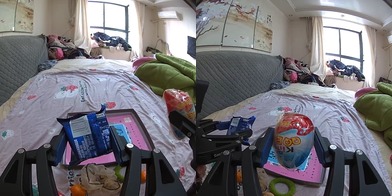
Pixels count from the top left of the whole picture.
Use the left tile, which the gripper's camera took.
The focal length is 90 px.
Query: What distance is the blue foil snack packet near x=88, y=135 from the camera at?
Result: Around 9.7 cm
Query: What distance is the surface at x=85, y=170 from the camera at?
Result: Around 16.8 cm
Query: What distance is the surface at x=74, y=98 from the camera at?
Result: Around 51.4 cm
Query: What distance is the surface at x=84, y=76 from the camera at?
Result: Around 75.6 cm
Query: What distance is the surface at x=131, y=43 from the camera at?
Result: Around 267.9 cm
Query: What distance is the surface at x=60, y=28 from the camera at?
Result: Around 190.8 cm
